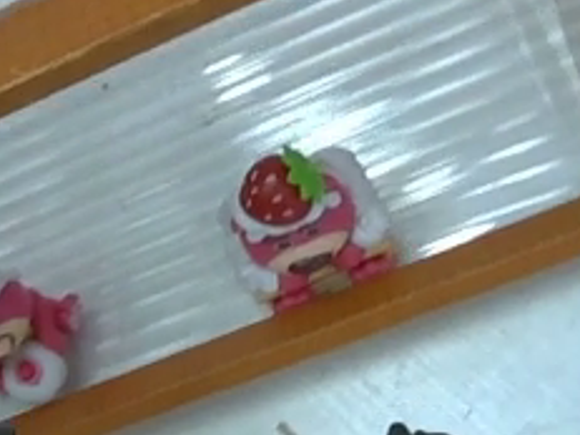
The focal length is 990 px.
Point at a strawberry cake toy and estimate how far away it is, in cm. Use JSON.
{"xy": [307, 222], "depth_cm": 29.5}
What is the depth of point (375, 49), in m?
0.364
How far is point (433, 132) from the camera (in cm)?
34.8
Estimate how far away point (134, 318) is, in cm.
36.5
